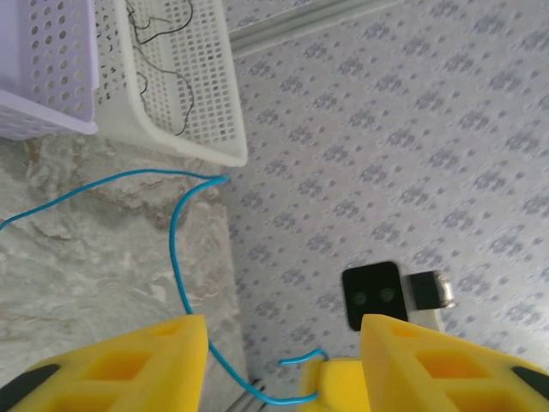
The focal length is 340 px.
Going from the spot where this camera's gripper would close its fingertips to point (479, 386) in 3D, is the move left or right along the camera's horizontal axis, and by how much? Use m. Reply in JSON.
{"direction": "right", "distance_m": 0.033}

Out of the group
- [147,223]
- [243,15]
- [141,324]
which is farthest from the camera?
[243,15]

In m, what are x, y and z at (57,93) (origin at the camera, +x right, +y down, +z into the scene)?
(-0.191, -0.098, 0.287)

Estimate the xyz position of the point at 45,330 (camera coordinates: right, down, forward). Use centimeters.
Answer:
(-19.9, 10.5, 28.4)

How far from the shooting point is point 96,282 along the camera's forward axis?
343mm

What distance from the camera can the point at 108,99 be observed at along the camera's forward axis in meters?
0.308

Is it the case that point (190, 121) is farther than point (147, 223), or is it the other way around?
point (190, 121)

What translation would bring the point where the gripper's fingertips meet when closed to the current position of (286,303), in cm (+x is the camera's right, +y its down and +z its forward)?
(1.5, 16.2, 59.4)

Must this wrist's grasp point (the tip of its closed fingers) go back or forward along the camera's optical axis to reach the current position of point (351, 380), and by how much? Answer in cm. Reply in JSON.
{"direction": "forward", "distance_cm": 3.3}

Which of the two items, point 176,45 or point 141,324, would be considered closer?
point 141,324

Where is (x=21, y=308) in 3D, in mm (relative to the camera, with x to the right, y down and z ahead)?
(-208, 82, 269)

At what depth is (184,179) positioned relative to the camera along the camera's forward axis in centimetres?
54.4

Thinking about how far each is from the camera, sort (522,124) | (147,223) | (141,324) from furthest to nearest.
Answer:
(522,124) → (147,223) → (141,324)

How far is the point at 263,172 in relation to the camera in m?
0.731

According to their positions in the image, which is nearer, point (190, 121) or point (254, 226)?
point (190, 121)

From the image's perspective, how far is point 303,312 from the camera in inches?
26.58

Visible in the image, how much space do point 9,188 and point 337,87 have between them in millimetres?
595

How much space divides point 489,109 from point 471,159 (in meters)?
0.097

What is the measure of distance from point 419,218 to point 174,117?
1.541ft

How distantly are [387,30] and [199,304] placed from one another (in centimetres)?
63.5

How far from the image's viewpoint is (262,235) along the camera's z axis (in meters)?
0.717

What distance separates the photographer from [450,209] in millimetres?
613

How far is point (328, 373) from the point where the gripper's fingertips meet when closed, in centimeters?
4.6

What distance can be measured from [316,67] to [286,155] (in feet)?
0.657

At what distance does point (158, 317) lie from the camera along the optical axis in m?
0.421

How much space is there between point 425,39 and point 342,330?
591 mm

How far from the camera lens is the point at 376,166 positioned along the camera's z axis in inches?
26.04
